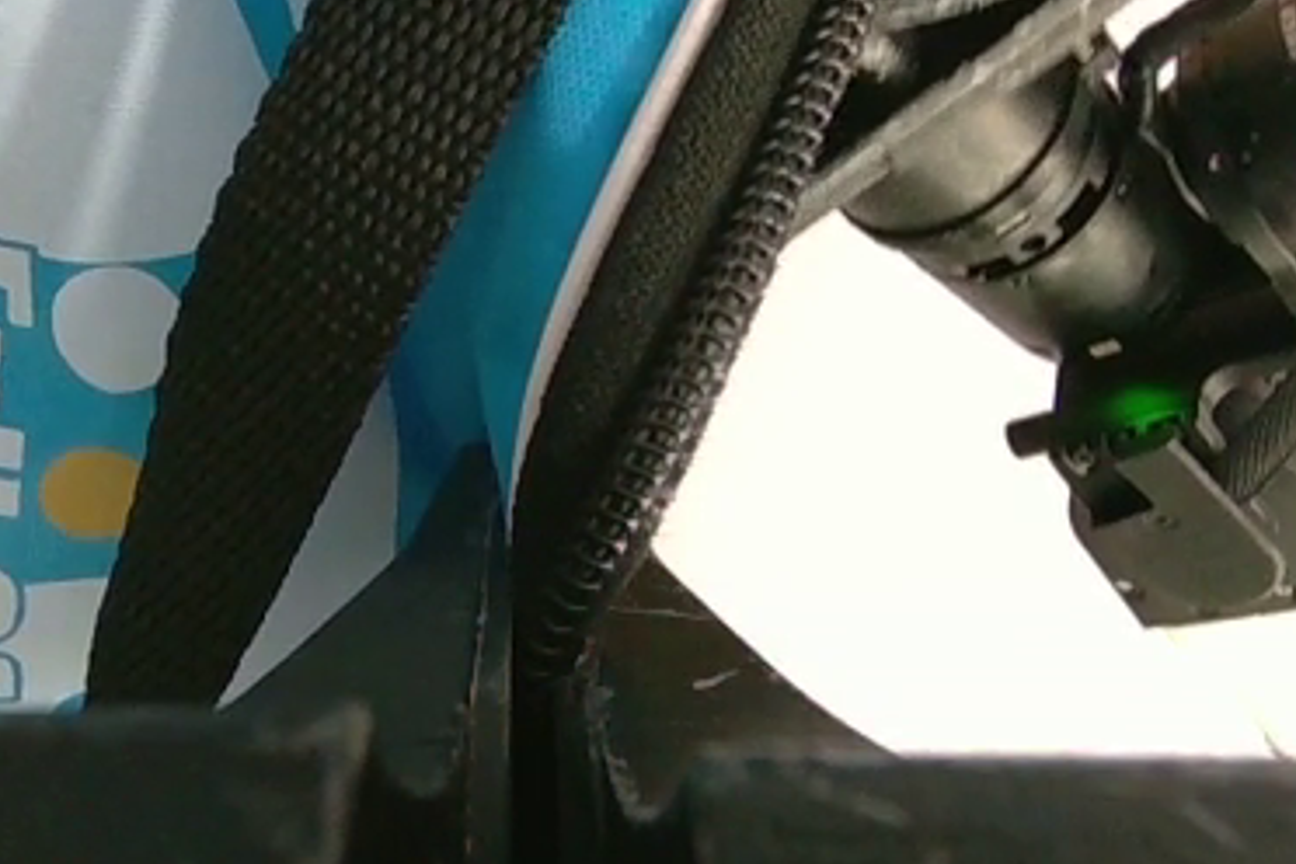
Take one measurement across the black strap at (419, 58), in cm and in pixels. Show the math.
True size ≈ 1.9 cm
Opposite edges: (311, 3), (513, 106)
Apparent size = √((513 - 311)² + (106 - 3)²) = 227 px
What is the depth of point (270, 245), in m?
0.12
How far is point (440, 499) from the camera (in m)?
0.12
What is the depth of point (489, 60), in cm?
11.2
